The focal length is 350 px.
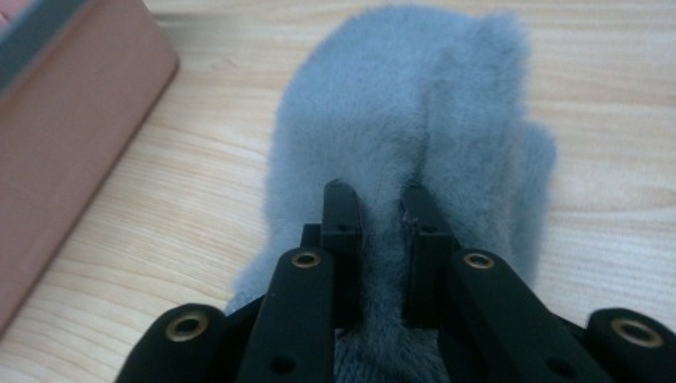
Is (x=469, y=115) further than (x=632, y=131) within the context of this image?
No

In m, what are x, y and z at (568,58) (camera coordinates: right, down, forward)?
(0.132, -0.076, 0.197)

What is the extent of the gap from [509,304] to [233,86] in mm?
231

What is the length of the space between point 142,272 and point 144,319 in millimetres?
26

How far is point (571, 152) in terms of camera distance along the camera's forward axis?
0.552 ft

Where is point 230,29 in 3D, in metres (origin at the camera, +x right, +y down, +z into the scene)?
(-0.087, -0.131, 0.279)

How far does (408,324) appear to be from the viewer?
3.16 inches

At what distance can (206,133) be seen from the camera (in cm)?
22.7

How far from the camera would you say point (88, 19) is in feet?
0.628

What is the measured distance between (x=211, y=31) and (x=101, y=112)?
11.8 cm

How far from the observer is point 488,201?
10.8 centimetres

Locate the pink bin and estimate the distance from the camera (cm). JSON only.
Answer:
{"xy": [72, 112], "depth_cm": 19.4}

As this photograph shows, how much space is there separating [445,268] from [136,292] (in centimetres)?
17.1

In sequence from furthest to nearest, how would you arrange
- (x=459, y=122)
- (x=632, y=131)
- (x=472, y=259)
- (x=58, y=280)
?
(x=58, y=280) → (x=632, y=131) → (x=459, y=122) → (x=472, y=259)

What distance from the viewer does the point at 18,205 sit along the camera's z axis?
17.7 centimetres

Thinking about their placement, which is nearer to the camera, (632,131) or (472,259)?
(472,259)

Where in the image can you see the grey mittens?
(415, 112)

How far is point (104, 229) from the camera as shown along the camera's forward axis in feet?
0.672

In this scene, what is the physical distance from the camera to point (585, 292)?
138mm
